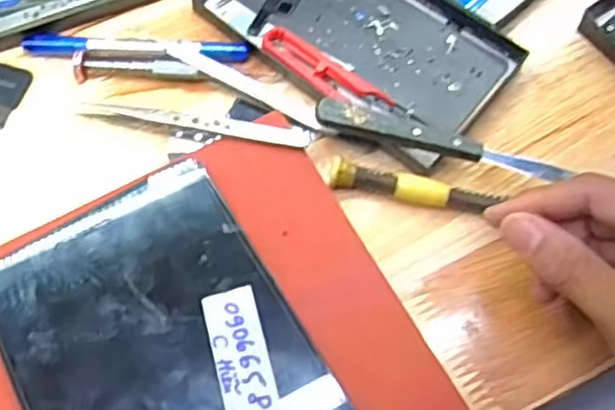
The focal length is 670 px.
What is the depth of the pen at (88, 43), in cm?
39.0
